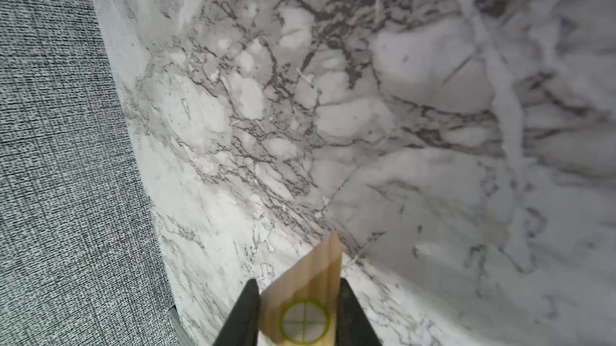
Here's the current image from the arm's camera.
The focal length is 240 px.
**Robot, how far are your fingertips from the tan triangular wood block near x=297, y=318?**
0.5 inches.

